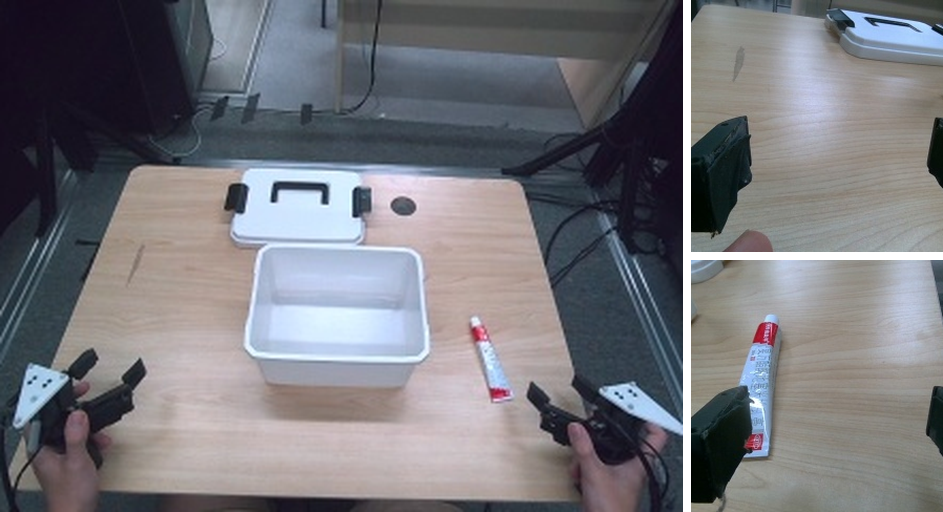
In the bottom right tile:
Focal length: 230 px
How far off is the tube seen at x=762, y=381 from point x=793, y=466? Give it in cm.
Approx. 6.3 cm
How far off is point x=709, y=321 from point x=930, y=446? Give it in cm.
Approx. 26.2 cm
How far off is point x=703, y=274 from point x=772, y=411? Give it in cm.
Approx. 32.4 cm
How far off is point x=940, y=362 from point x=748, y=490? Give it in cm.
Approx. 14.7 cm
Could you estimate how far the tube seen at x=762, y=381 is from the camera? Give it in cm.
Approx. 16.0 cm
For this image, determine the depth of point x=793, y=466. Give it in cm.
Approx. 12.7 cm
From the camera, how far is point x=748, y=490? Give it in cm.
Approx. 12.2 cm
